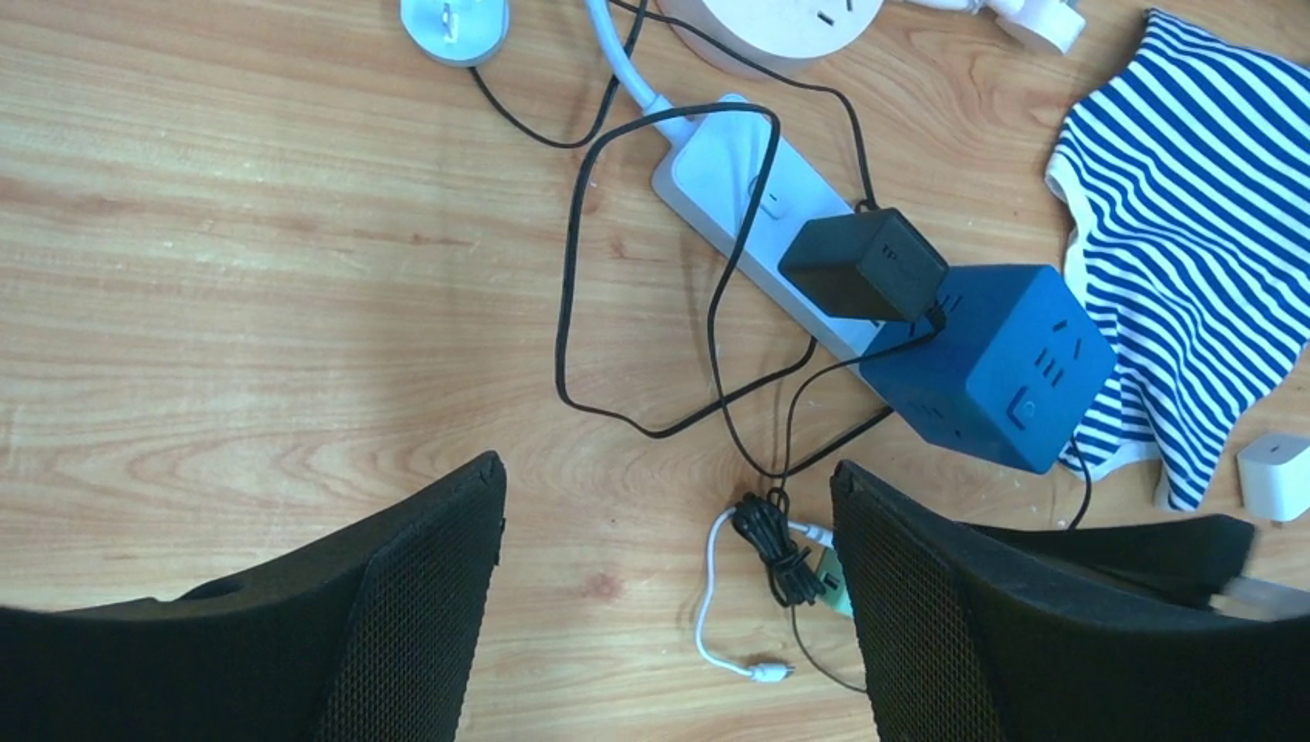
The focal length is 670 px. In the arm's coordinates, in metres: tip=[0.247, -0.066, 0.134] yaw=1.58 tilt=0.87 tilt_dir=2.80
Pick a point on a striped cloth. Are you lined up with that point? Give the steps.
Striped cloth: at (1181, 161)
Where the gripper would land if it went straight down: (549, 400)
Gap right in the image ≈ 0.349 m
Gap up in the image ≈ 0.127 m
Image right, in the arm's axes = (cos(yaw), sin(yaw)) = (cos(1.58), sin(1.58)) = (-0.009, 1.000)
Image up, in the arm's axes = (-sin(yaw), cos(yaw)) = (-1.000, -0.009)
Move = gap right × image right + gap up × image up = 0.349 × (-0.009, 1.000) + 0.127 × (-1.000, -0.009) = (-0.130, 0.348) m
New position = tip + move = (0.247, -0.066) + (-0.130, 0.348) = (0.117, 0.282) m
Length of the move = √((-0.130)² + 0.348²) = 0.371 m
Lined up (within 0.02 m)? 0.371 ≥ 0.02, so no
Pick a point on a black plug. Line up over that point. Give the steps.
Black plug: at (861, 263)
Where the gripper would land if it went straight down: (549, 400)
Gap right in the image ≈ 0.086 m
Gap up in the image ≈ 0.051 m
Image right, in the arm's axes = (cos(yaw), sin(yaw)) = (cos(1.58), sin(1.58)) = (-0.009, 1.000)
Image up, in the arm's axes = (-sin(yaw), cos(yaw)) = (-1.000, -0.009)
Move = gap right × image right + gap up × image up = 0.086 × (-0.009, 1.000) + 0.051 × (-1.000, -0.009) = (-0.052, 0.086) m
New position = tip + move = (0.247, -0.066) + (-0.052, 0.086) = (0.195, 0.020) m
Length of the move = √((-0.052)² + 0.086²) = 0.100 m
Lined up to begin with (within 0.02 m)? 0.100 ≥ 0.02, so no
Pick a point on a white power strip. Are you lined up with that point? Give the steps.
White power strip: at (706, 170)
Where the gripper would land if it went straight down: (549, 400)
Gap right in the image ≈ 0.051 m
Gap up in the image ≈ 0.088 m
Image right, in the arm's axes = (cos(yaw), sin(yaw)) = (cos(1.58), sin(1.58)) = (-0.009, 1.000)
Image up, in the arm's axes = (-sin(yaw), cos(yaw)) = (-1.000, -0.009)
Move = gap right × image right + gap up × image up = 0.051 × (-0.009, 1.000) + 0.088 × (-1.000, -0.009) = (-0.088, 0.050) m
New position = tip + move = (0.247, -0.066) + (-0.088, 0.050) = (0.159, -0.016) m
Length of the move = √((-0.088)² + 0.050²) = 0.101 m
Lined up (within 0.02 m)? 0.101 ≥ 0.02, so no
